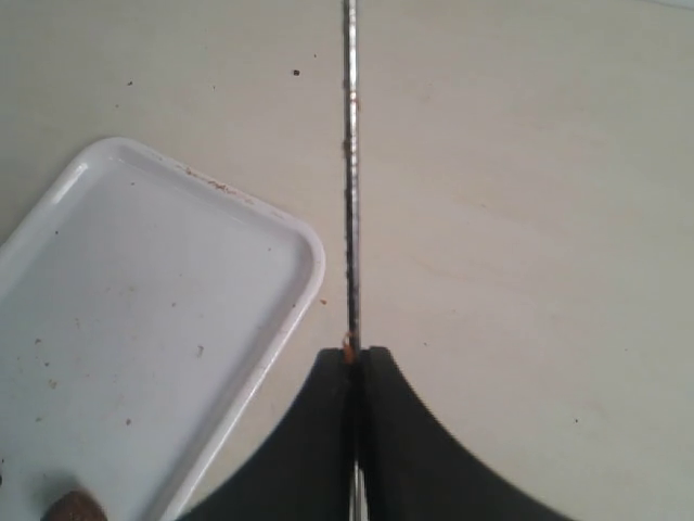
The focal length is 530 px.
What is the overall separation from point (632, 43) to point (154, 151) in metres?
0.301

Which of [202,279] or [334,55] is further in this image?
[334,55]

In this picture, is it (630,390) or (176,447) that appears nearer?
(630,390)

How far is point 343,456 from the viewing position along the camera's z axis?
3.16 inches

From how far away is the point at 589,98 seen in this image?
309 millimetres

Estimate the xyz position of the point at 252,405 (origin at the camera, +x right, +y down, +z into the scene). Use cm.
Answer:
(-4.7, 8.5, 27.4)

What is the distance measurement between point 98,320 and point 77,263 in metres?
0.044

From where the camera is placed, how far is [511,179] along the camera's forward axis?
0.975 ft

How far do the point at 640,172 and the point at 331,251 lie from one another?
0.169m

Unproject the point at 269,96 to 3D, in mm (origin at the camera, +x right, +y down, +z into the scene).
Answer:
(-51, -96, 360)

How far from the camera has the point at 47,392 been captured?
0.300m

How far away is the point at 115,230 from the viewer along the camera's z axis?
336 mm

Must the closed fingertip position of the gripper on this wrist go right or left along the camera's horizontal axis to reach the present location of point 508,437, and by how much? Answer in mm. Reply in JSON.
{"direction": "right", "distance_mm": 72}

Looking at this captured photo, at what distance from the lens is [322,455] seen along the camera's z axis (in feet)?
0.250

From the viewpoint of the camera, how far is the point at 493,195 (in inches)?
11.61

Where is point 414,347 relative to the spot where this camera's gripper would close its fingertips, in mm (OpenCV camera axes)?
(33, 21, 149)

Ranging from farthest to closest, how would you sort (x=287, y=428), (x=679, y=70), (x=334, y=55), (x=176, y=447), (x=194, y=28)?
(x=194, y=28) → (x=334, y=55) → (x=679, y=70) → (x=176, y=447) → (x=287, y=428)

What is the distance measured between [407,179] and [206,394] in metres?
0.161

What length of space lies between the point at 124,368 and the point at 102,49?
254mm

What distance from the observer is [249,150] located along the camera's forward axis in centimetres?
34.4

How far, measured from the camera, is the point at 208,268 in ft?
1.019

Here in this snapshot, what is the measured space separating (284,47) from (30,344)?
25.0 centimetres

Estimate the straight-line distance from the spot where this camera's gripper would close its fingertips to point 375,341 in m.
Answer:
0.156

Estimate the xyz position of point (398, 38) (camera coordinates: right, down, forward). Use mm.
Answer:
(36, -134, 360)

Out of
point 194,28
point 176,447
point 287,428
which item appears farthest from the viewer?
point 194,28

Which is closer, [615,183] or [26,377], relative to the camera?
[615,183]

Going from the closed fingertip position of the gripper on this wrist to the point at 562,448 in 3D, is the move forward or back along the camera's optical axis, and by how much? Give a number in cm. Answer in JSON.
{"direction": "forward", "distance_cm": 11.8}
